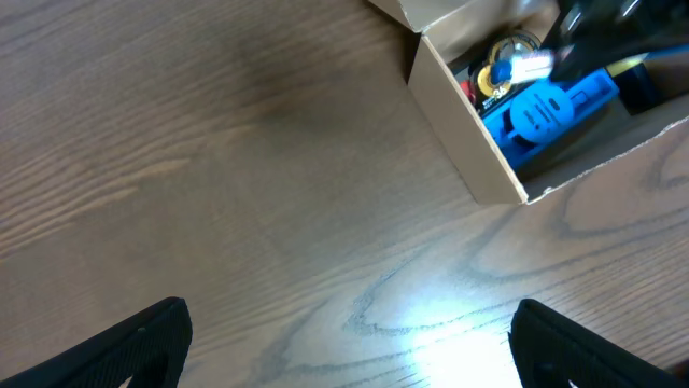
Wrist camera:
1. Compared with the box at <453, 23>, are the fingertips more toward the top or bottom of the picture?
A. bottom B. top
A. bottom
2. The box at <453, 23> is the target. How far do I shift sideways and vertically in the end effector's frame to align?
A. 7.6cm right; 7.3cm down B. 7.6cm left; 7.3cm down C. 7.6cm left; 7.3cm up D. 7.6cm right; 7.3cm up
D. 7.6cm right; 7.3cm up
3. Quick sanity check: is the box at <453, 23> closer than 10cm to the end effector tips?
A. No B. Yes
A. No
